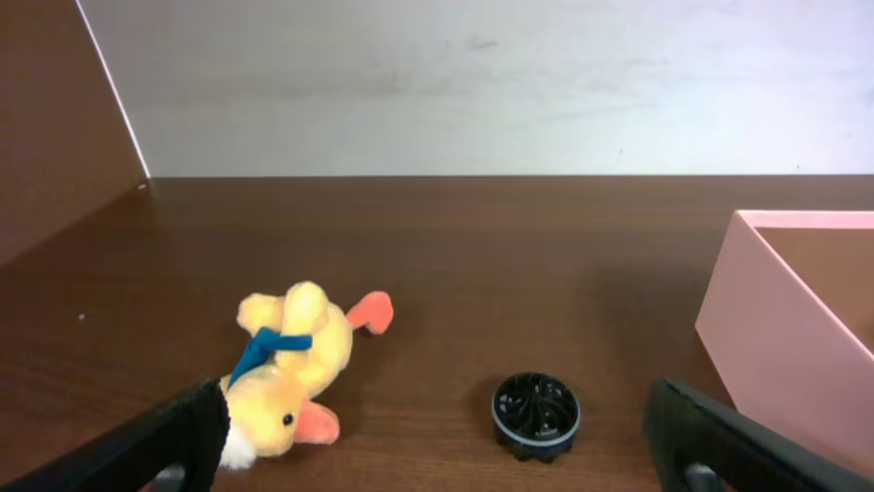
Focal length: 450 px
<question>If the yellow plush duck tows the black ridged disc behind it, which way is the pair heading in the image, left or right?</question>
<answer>left</answer>
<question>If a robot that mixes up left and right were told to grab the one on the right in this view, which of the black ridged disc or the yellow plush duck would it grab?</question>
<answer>the yellow plush duck</answer>
